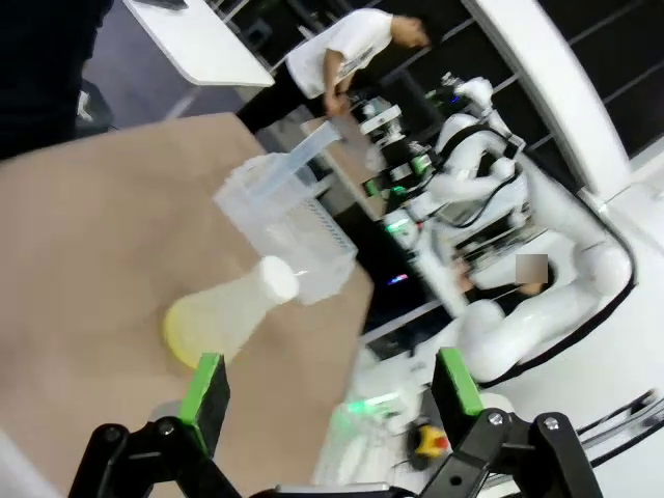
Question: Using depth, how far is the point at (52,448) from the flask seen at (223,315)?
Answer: About 23.5 centimeters

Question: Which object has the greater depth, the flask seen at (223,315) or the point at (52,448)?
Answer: The flask seen at (223,315)

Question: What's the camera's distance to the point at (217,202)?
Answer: About 65.0 centimeters

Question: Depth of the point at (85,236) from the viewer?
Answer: About 39.2 centimeters

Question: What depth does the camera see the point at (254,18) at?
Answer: About 413.9 centimeters

